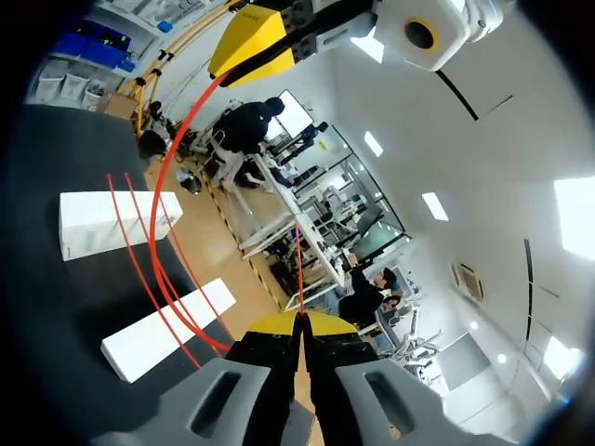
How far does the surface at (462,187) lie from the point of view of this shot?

186.6cm

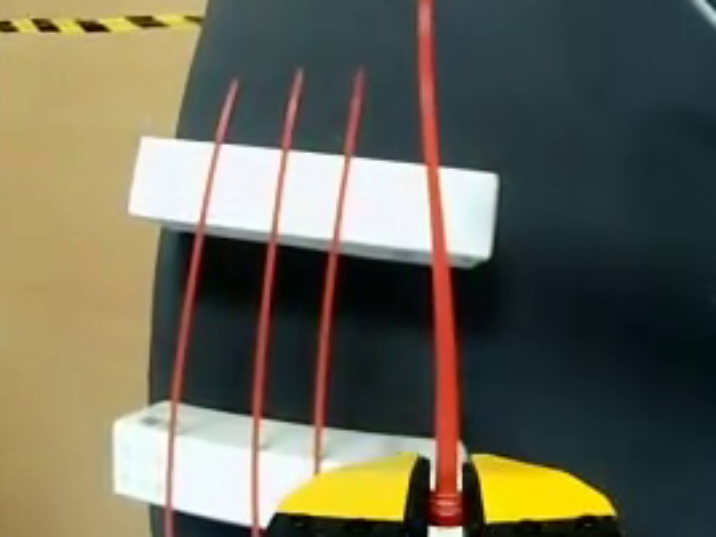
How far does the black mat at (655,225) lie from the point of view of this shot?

49.0cm

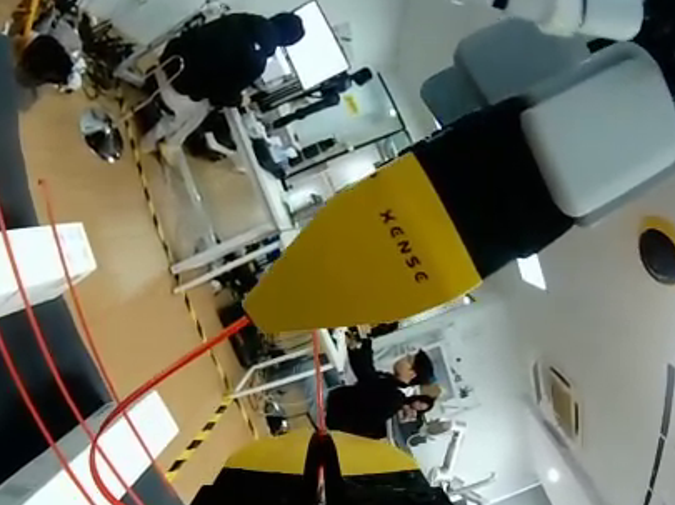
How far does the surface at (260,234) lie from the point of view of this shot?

184.1cm

